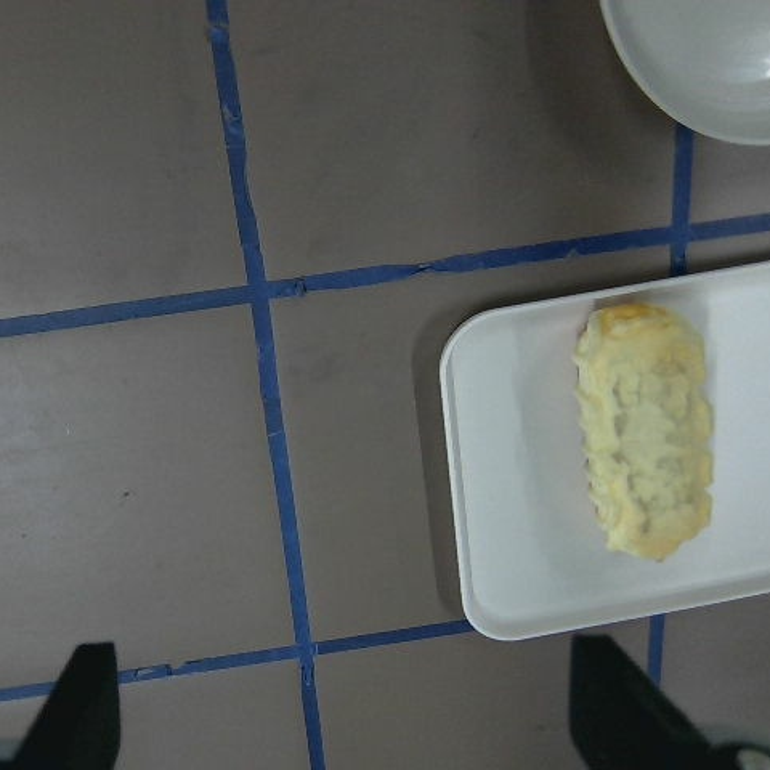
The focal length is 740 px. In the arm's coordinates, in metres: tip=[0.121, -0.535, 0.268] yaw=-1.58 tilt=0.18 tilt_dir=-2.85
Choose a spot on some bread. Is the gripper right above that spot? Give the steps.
Bread: at (645, 416)
Where the gripper would land: (279, 361)
Error right in the picture ≈ 0.196 m
Error up in the picture ≈ -0.028 m
Picture right, in the arm's axes = (cos(yaw), sin(yaw)) = (cos(-1.58), sin(-1.58)) = (-0.009, -1.000)
Picture up, in the arm's axes = (-sin(yaw), cos(yaw)) = (1.000, -0.009)
Move = error right × picture right + error up × picture up = 0.196 × (-0.009, -1.000) + (-0.028) × (1.000, -0.009) = (-0.030, -0.196) m
Target = tip + move = (0.121, -0.535) + (-0.030, -0.196) = (0.091, -0.731) m
Length of the move = √((-0.030)² + (-0.196)²) = 0.198 m
Lined up (within 0.02 m)? 0.198 ≥ 0.02, so no
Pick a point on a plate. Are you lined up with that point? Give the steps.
Plate: at (539, 573)
Where the gripper would land: (279, 361)
Error right in the picture ≈ 0.165 m
Error up in the picture ≈ -0.149 m
Picture right, in the arm's axes = (cos(yaw), sin(yaw)) = (cos(-1.58), sin(-1.58)) = (-0.009, -1.000)
Picture up, in the arm's axes = (-sin(yaw), cos(yaw)) = (1.000, -0.009)
Move = error right × picture right + error up × picture up = 0.165 × (-0.009, -1.000) + (-0.149) × (1.000, -0.009) = (-0.150, -0.164) m
Target = tip + move = (0.121, -0.535) + (-0.150, -0.164) = (-0.029, -0.699) m
Length of the move = √((-0.150)² + (-0.164)²) = 0.222 m
Lined up (within 0.02 m)? 0.222 ≥ 0.02, so no
